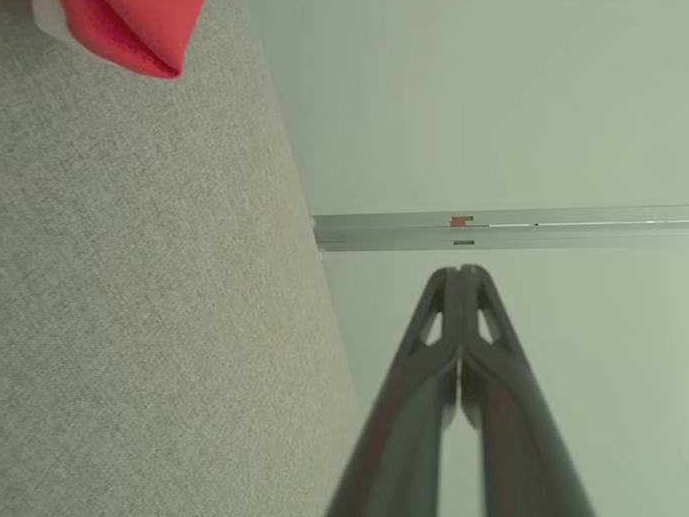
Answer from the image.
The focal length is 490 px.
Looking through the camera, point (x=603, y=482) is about 97.4cm away.
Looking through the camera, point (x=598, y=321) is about 79.7cm away.
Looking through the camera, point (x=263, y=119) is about 35.7cm away.
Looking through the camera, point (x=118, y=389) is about 21.9cm away.
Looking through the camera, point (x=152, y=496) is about 23.6cm away.
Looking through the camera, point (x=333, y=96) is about 70.2cm away.
